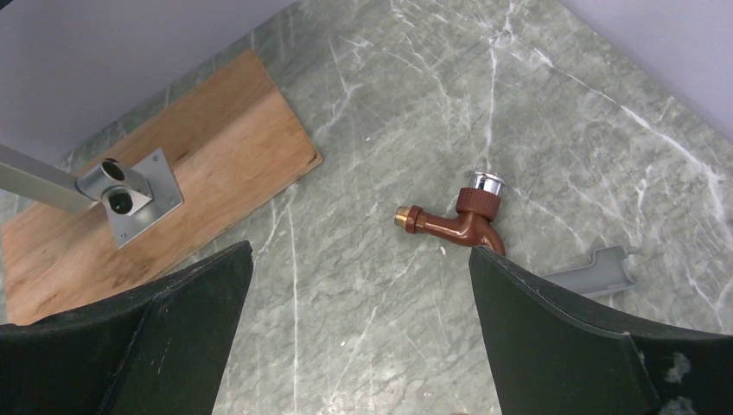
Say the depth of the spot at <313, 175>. About 42.9 centimeters
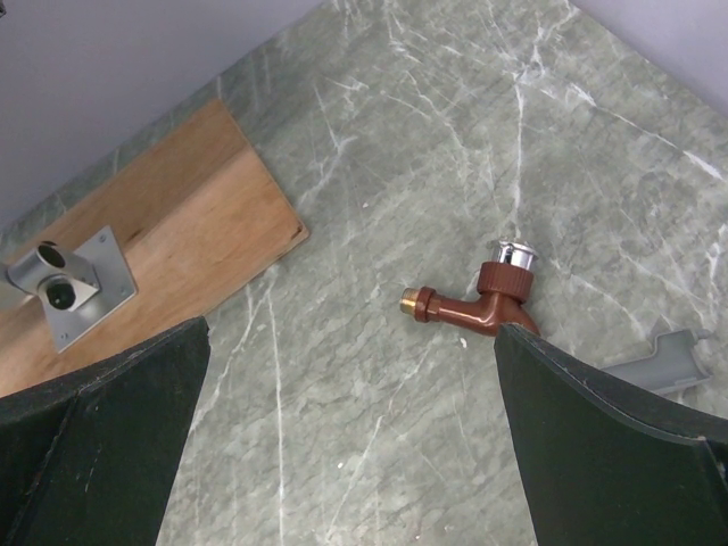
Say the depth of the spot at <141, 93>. About 55.9 centimeters
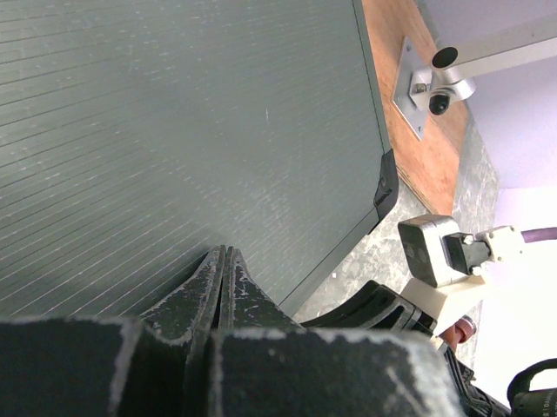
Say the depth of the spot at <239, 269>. About 11.2 centimeters
